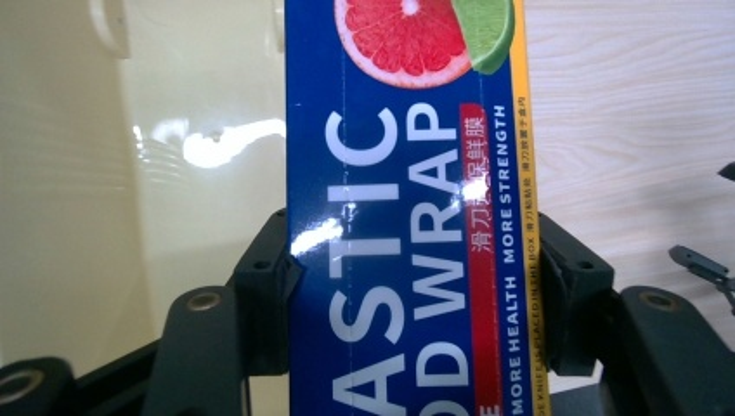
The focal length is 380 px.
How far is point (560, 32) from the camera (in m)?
0.382
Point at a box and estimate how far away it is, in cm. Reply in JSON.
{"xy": [416, 321], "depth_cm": 7.9}
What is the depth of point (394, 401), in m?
0.077
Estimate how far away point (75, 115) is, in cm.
25.0
